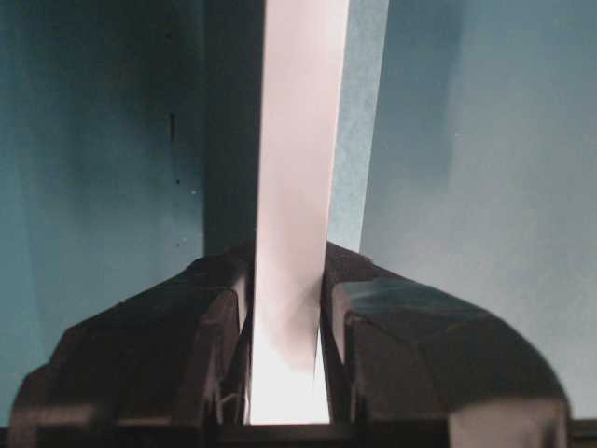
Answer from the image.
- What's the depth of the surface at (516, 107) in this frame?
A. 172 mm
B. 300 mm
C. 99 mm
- A
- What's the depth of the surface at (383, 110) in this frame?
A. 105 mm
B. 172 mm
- B
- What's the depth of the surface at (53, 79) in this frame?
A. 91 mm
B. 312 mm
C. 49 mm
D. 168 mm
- D
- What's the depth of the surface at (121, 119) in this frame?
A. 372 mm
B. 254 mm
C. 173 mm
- C
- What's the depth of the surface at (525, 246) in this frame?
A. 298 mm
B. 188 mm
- B
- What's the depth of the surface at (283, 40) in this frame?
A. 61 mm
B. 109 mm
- B
